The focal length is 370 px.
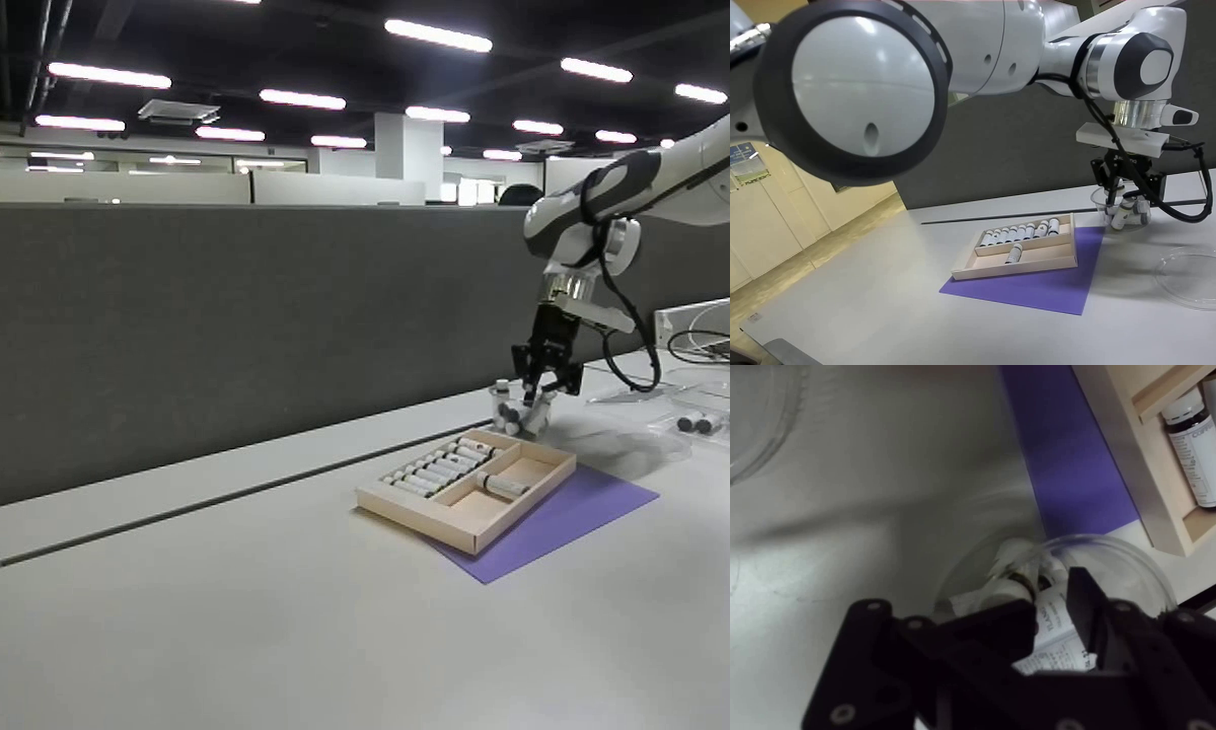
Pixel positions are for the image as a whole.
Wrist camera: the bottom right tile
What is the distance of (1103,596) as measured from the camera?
13.8cm

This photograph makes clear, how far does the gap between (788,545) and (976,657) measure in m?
0.130

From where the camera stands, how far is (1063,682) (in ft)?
0.284

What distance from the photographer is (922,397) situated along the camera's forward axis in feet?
0.625

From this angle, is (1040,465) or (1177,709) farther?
(1040,465)

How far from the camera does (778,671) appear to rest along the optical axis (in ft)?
0.634

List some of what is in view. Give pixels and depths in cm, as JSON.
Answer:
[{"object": "white-labelled bottle", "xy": [1058, 629], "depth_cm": 16.1}]

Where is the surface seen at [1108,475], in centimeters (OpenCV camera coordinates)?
(8.6, -4.5, 23.3)

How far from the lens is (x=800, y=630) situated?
0.632ft

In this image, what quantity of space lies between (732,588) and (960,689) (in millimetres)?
143

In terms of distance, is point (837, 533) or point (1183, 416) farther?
point (1183, 416)

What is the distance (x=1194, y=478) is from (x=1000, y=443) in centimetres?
13.1

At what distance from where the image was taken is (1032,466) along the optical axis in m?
0.216

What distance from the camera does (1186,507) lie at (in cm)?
25.3

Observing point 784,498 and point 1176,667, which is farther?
point 784,498

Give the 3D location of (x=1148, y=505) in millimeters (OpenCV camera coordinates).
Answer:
(109, -26, 229)

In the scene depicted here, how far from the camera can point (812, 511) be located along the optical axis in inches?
7.24

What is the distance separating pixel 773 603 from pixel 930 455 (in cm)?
10.9
